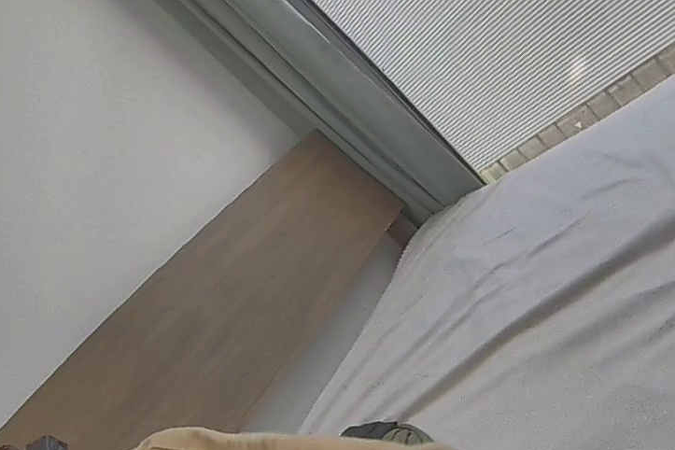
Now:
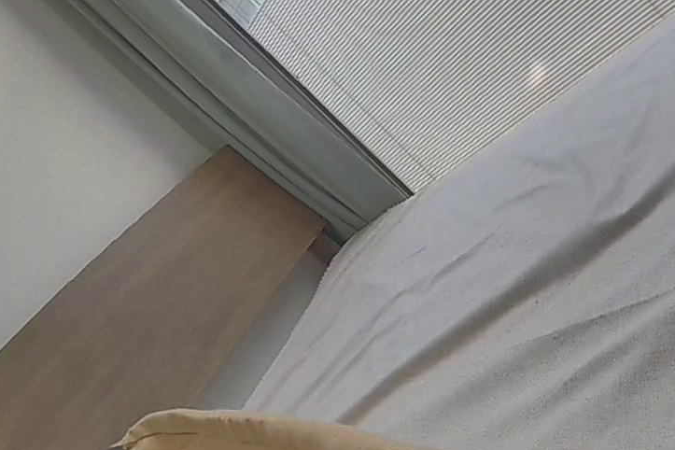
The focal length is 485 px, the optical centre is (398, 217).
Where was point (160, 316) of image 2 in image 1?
[261, 283]
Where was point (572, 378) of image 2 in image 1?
[669, 320]
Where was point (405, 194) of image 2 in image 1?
[479, 181]
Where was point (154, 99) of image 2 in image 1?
[246, 84]
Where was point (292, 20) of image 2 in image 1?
[384, 18]
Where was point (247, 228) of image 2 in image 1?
[336, 206]
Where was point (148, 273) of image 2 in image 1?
[250, 243]
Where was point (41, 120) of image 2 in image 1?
[144, 100]
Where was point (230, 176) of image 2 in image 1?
[319, 159]
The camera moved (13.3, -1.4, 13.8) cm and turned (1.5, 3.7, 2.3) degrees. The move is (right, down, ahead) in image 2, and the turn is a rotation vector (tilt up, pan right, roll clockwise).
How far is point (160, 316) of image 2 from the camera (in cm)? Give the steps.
Match in image 1: (261, 283)
Lens distortion: too large to triangulate
Depth ≈ 105.6 cm
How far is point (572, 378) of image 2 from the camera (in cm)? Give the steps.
Match in image 1: (669, 320)
Lens distortion: too large to triangulate
Depth ≈ 36.5 cm
